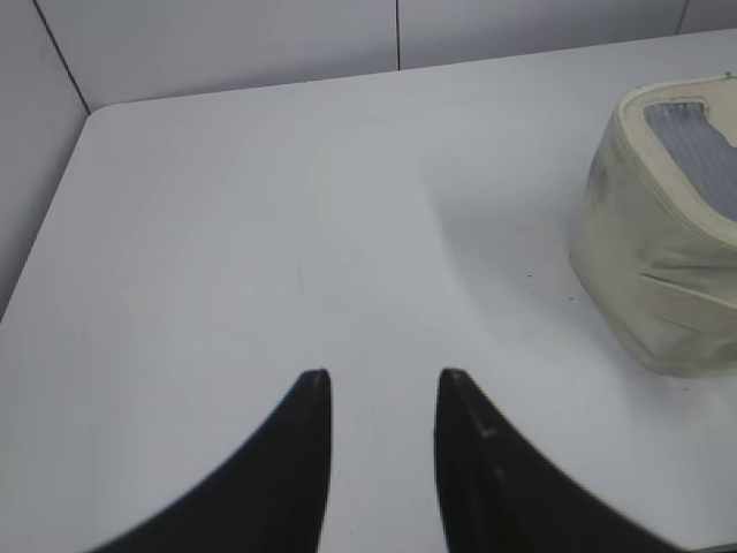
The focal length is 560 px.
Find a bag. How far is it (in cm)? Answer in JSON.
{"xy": [662, 230], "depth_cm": 32.7}
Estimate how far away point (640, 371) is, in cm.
39.9
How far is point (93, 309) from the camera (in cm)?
47.4
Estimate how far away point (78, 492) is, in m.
0.367
